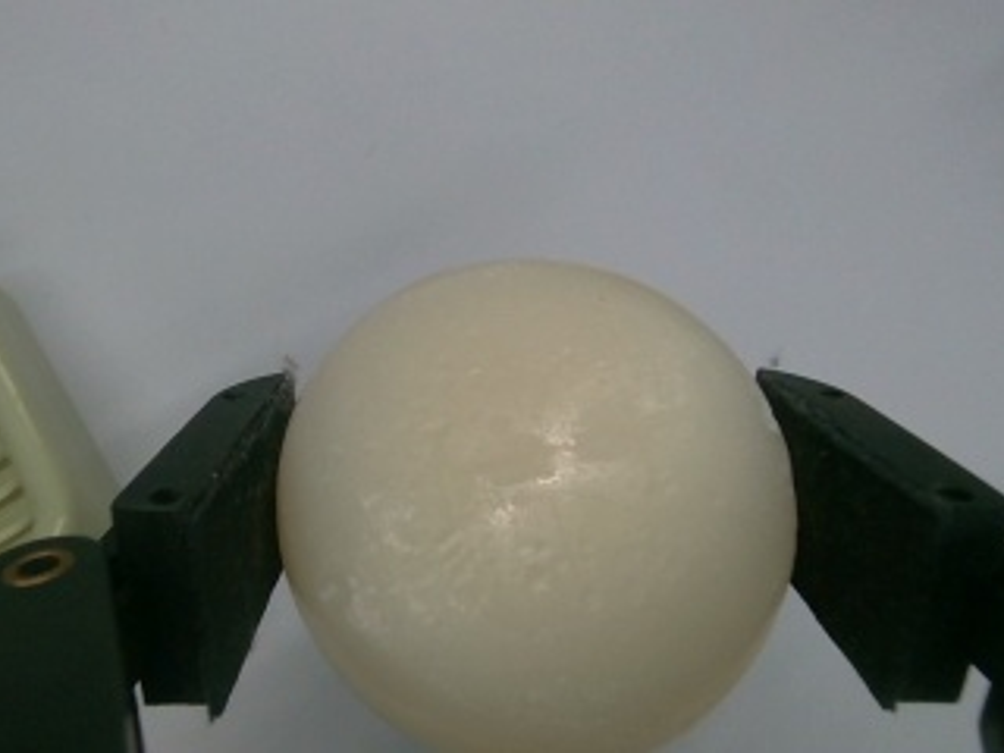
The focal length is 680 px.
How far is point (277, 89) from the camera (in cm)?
24.0
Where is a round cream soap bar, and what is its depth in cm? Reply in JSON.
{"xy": [538, 497], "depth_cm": 7.2}
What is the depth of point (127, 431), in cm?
17.6
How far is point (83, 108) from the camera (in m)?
0.24
